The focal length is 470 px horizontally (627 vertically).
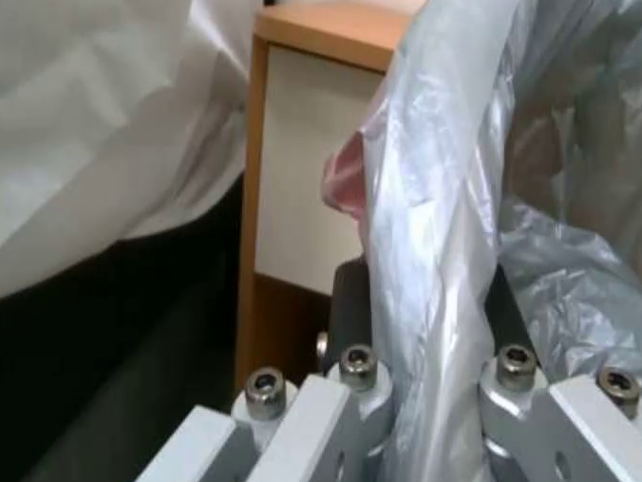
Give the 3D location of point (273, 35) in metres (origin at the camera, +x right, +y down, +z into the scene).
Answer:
(-0.032, -0.106, 0.325)

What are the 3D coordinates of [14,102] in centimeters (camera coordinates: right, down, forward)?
(-10.9, -3.7, 17.6)

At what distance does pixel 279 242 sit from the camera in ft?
1.256

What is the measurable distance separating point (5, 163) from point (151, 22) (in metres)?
0.071

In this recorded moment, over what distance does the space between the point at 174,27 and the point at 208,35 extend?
6.64 inches

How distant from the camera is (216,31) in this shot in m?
0.390

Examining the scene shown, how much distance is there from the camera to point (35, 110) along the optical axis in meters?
0.184

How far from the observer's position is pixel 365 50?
1.012ft

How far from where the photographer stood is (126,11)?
19.9 centimetres

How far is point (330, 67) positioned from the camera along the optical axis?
0.323 meters

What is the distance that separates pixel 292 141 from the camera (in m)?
0.351

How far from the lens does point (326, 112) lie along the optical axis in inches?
13.20

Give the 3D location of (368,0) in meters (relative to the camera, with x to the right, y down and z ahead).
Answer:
(0.064, -0.239, 0.611)

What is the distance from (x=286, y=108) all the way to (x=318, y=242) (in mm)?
82

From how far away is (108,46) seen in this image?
20.0cm
